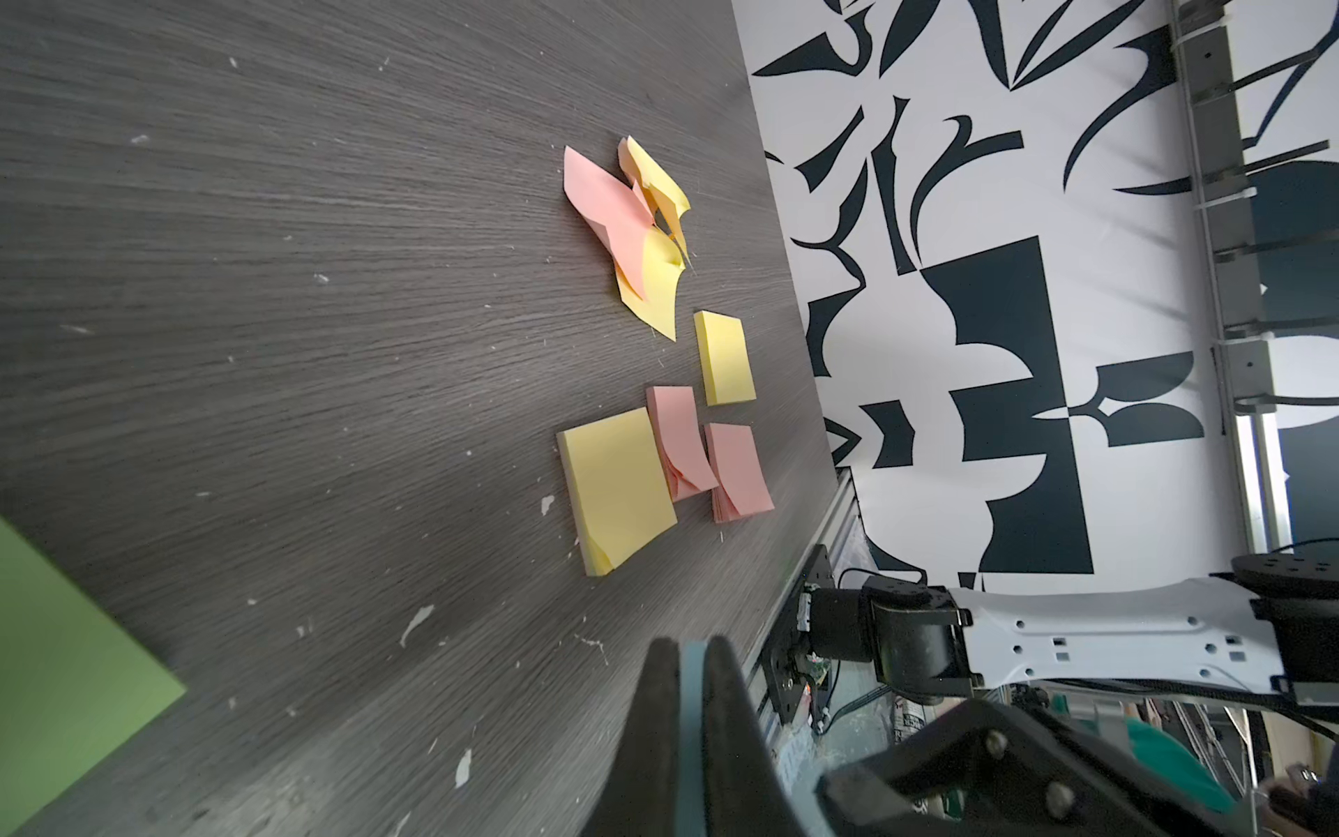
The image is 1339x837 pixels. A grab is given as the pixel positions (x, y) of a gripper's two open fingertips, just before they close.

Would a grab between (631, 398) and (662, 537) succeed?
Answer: Yes

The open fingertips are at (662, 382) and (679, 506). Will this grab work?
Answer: Yes

